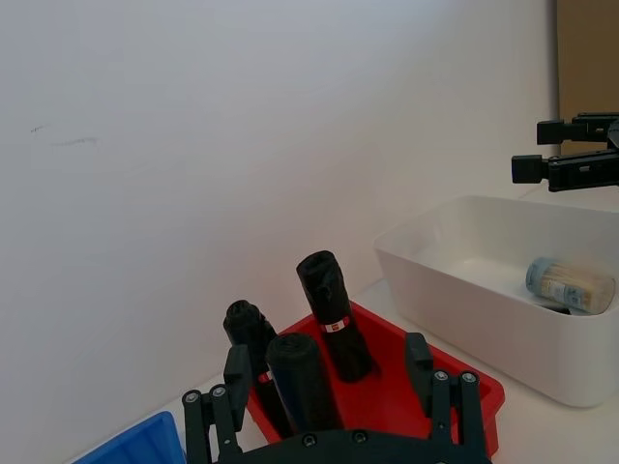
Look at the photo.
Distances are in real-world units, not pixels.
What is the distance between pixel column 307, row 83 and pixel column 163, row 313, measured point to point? 36 cm
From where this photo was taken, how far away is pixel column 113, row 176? 43 cm
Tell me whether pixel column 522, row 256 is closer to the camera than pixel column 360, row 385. No
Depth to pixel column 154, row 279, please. 47 cm
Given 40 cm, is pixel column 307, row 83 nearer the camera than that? No
